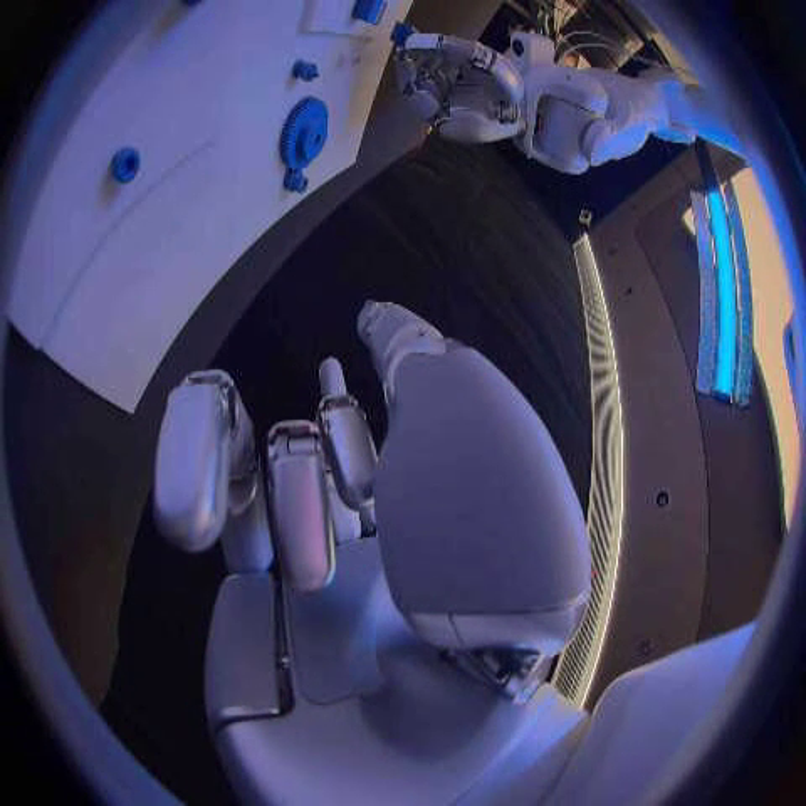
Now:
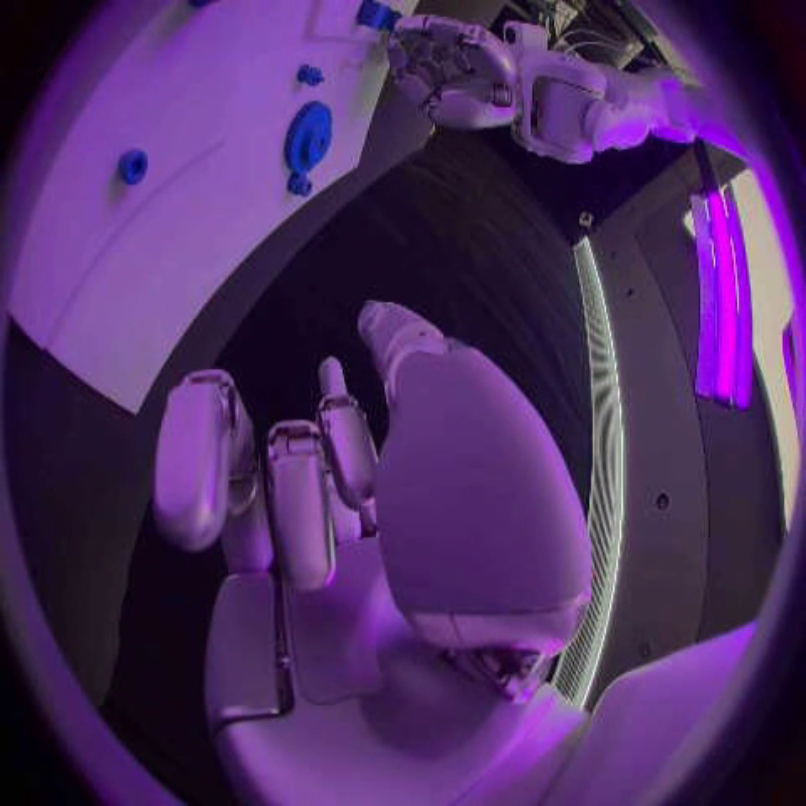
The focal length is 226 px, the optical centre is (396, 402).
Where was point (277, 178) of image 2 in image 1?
[273, 175]
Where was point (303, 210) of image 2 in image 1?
[299, 207]
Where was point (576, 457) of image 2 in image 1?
[576, 457]
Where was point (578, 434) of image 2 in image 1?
[578, 433]
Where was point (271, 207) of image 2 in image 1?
[267, 204]
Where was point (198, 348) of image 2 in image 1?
[195, 346]
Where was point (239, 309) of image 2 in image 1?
[235, 307]
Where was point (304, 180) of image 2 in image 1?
[300, 177]
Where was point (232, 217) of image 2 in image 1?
[228, 214]
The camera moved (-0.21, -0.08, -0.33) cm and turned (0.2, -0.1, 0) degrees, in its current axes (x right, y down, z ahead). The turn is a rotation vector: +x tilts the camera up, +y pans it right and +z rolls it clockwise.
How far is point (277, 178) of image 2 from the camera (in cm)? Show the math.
Match in image 1: (273, 175)
Lens distortion: too large to triangulate
Depth by eye ≈ 16.3 cm
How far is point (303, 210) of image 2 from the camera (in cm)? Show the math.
Match in image 1: (299, 207)
Lens distortion: too large to triangulate
Depth by eye ≈ 25.3 cm
